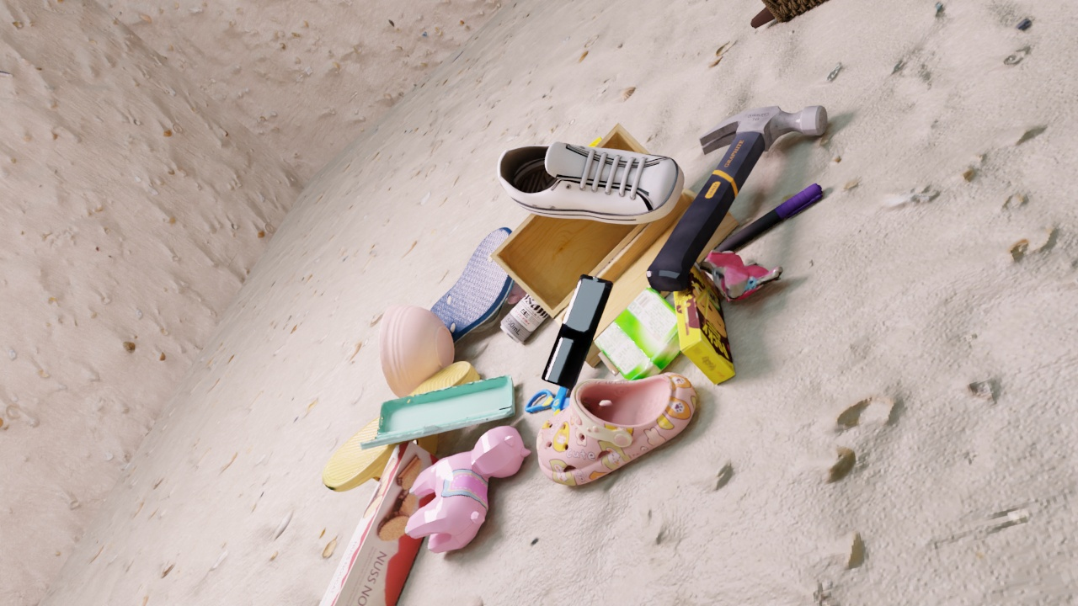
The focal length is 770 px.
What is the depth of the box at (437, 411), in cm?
99.6
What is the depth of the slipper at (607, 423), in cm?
79.8
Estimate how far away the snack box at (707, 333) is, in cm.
80.7
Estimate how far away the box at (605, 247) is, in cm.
101.1
